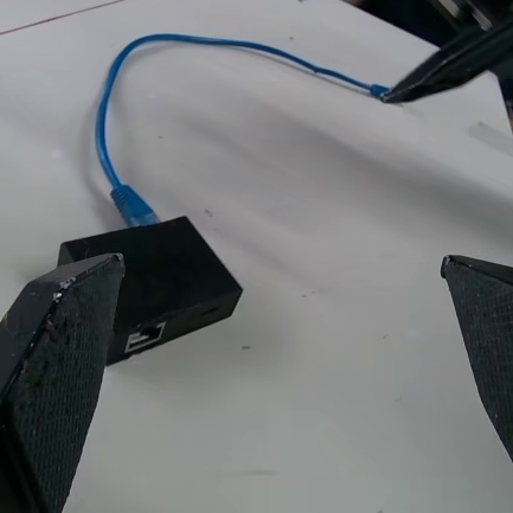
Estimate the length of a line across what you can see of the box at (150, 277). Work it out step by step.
Real size ≈ 4.5 cm
Opposite edges: (130, 227), (175, 338)
Apparent size = sqrt((175 - 130)^2 + (338 - 227)^2) = 120 px
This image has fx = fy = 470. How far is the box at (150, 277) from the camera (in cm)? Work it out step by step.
Depth = focal length * real size / apparent size = 470 * 4.5 / 120 = 17.6 cm
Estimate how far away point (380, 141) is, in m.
0.345
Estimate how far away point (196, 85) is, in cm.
30.9
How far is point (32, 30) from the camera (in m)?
0.284
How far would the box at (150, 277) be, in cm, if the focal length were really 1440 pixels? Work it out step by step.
Depth = focal length * real size / apparent size = 1440 * 4.5 / 120 = 54.0 cm
